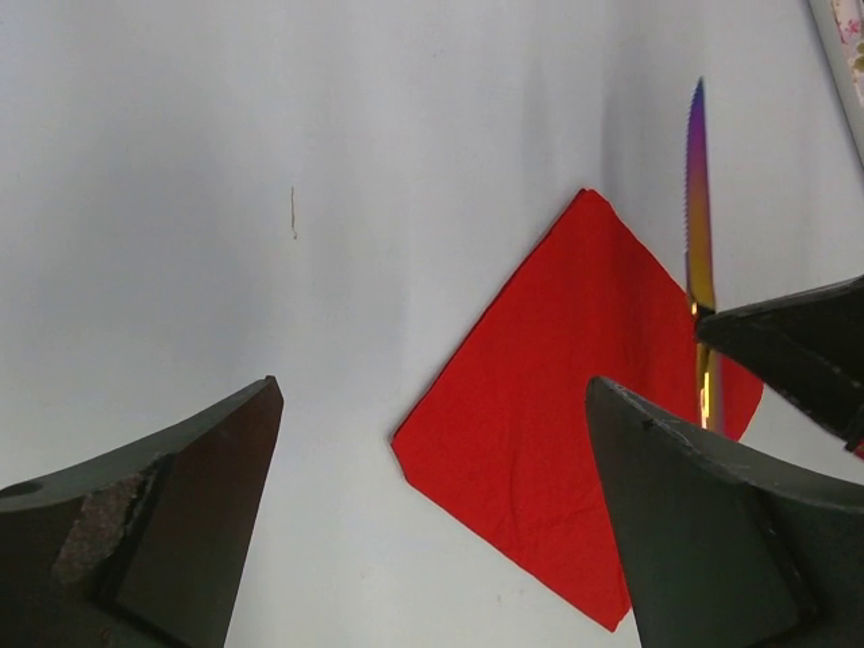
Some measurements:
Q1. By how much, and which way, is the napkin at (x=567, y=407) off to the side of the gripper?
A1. right: 8.0 centimeters

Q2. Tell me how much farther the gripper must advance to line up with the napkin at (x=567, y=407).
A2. 8.1 centimeters

